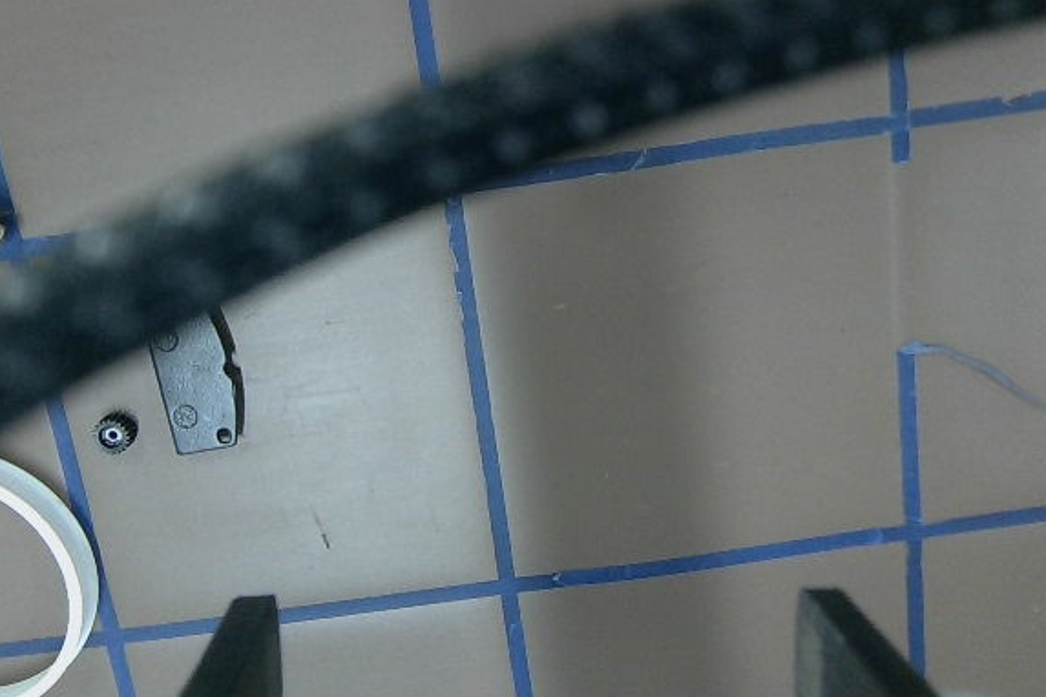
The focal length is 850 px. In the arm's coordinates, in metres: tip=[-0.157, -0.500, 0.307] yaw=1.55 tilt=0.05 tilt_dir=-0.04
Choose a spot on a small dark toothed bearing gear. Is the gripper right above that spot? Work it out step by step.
Small dark toothed bearing gear: at (115, 431)
Spot straight below the gripper: (493, 317)
Gap right in the image ≈ -0.215 m
Gap up in the image ≈ -0.059 m
Image right, in the arm's axes = (cos(yaw), sin(yaw)) = (cos(1.55), sin(1.55)) = (0.021, 1.000)
Image up, in the arm's axes = (-sin(yaw), cos(yaw)) = (-1.000, 0.021)
Move = gap right * image right + gap up * image up = -0.215 * (0.021, 1.000) + (-0.059) * (-1.000, 0.021) = (0.054, -0.216) m
Target = tip + move = (-0.157, -0.500) + (0.054, -0.216) = (-0.103, -0.716) m
Distance to move = sqrt(0.054^2 + (-0.216)^2) = 0.223 m
Lined up (within 0.02 m)? 0.223 >= 0.02, so no
